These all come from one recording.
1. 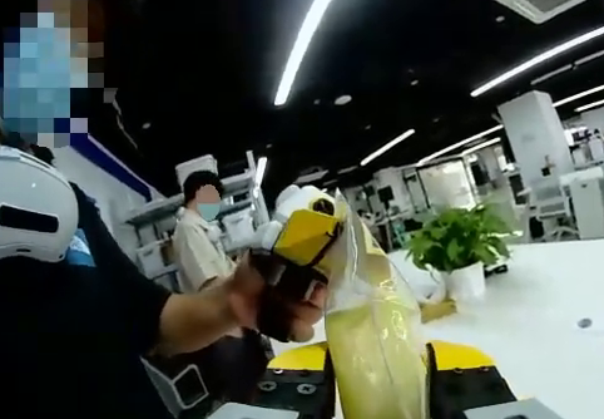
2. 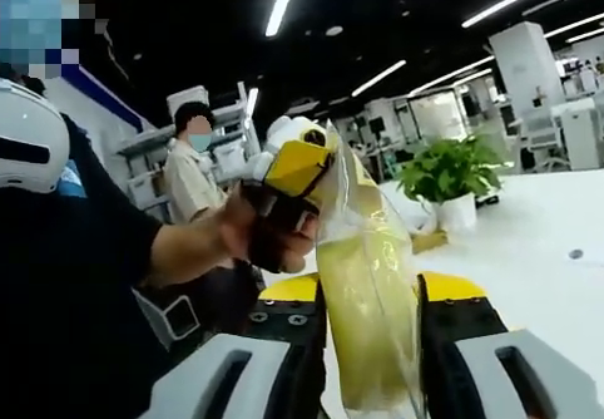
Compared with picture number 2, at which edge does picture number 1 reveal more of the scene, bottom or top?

top

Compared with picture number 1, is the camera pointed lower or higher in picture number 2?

lower

